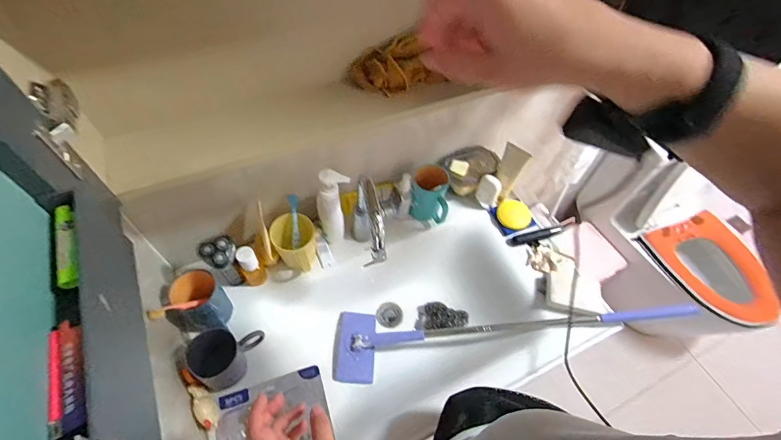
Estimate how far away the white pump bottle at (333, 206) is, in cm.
76.4
